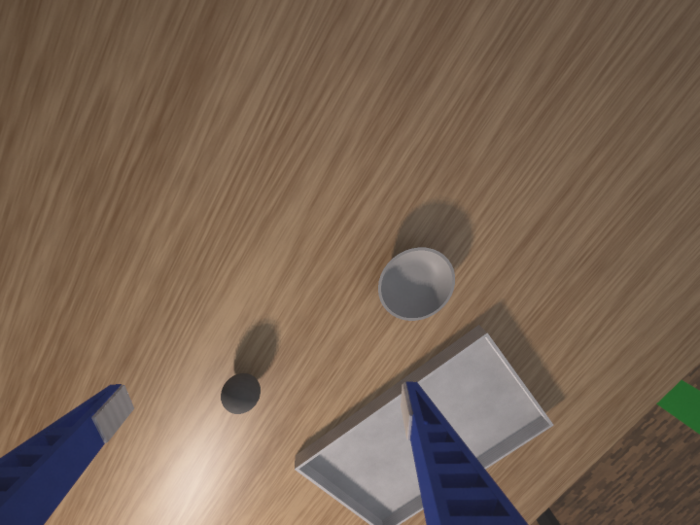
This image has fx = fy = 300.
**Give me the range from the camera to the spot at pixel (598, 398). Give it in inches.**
16.1 in

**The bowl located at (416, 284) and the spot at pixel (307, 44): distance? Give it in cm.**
23.8 cm

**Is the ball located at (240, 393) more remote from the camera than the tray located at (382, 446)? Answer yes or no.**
no

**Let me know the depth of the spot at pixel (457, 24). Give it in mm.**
246 mm

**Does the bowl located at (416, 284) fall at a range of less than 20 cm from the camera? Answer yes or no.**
no

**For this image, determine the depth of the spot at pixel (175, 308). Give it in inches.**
11.7 in

